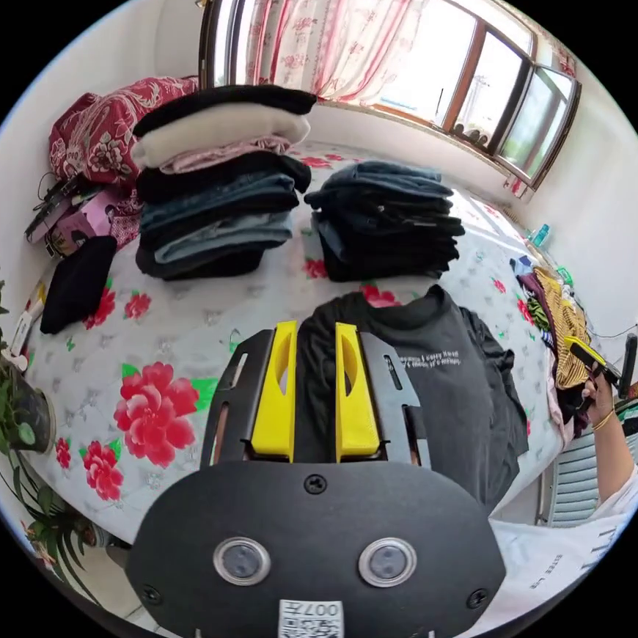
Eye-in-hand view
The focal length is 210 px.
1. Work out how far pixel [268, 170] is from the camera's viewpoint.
36.3 centimeters.
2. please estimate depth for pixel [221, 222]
37.5 centimeters.
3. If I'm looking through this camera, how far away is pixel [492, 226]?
110.6 centimeters.
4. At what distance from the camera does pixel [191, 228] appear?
34.9 centimeters.
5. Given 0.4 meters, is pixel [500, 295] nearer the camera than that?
Nope.
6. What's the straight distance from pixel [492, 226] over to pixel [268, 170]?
161.5 centimeters.
